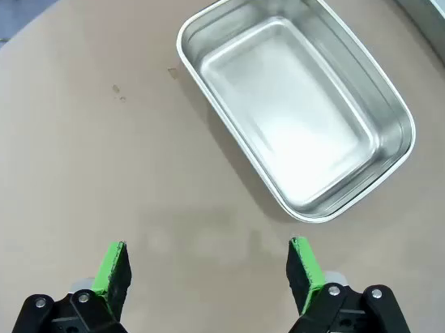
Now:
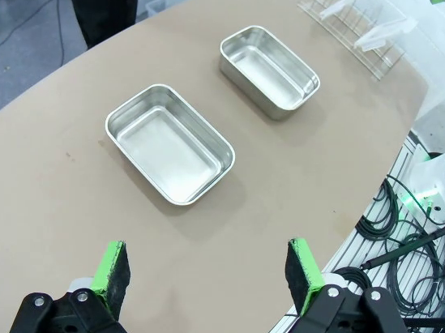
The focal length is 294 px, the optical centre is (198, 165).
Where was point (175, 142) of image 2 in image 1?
[304, 84]
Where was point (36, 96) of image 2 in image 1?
[81, 0]
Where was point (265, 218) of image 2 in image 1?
[423, 243]
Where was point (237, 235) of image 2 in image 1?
[378, 267]
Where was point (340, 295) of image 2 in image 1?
on the gripper
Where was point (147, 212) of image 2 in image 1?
[239, 207]
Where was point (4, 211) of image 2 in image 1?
[19, 172]
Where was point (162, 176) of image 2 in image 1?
[275, 143]
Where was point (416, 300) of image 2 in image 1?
out of view
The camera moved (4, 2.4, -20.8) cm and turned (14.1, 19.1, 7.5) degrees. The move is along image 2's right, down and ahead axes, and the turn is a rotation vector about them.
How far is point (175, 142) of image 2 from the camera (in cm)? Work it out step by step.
Same point in image 1: (304, 84)
Lens distortion: too large to triangulate
Depth by eye ≈ 48.6 cm
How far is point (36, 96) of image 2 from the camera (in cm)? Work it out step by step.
Same point in image 1: (81, 0)
Lens distortion: too large to triangulate
Depth by eye ≈ 47.9 cm
